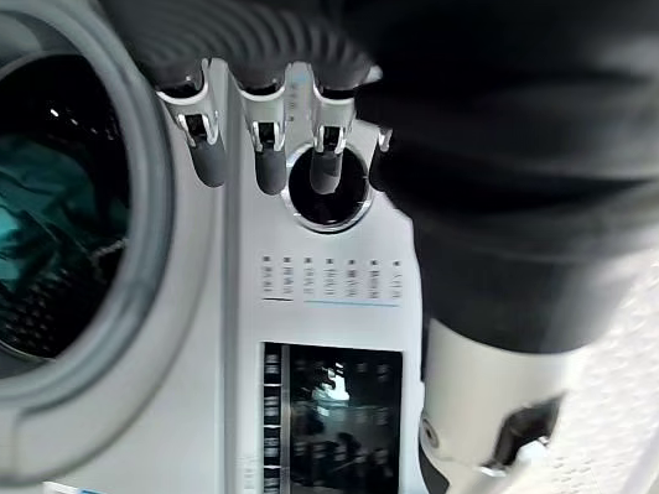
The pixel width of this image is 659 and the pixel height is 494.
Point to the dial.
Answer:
(330,209)

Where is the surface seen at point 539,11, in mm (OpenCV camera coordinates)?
(22, -24, 42)

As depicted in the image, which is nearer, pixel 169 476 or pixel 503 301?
pixel 503 301

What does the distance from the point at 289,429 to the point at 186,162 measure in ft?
0.65

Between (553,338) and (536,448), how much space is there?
0.03 metres

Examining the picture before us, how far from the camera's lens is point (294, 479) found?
25.6 centimetres

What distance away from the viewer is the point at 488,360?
7.0 centimetres

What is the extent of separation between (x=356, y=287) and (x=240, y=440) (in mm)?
133

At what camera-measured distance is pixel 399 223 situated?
9.81 inches

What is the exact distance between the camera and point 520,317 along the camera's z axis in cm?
6.3

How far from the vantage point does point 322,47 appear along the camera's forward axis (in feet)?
0.23

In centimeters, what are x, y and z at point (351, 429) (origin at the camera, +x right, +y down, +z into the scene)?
(1.4, 12.2, 25.2)

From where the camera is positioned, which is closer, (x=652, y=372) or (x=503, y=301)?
(x=503, y=301)

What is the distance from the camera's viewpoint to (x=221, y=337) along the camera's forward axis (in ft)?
0.86

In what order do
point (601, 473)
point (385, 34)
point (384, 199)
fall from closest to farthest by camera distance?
point (385, 34), point (384, 199), point (601, 473)

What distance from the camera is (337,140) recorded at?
15.0 centimetres

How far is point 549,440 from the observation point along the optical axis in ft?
0.27

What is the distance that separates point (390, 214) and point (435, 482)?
173mm
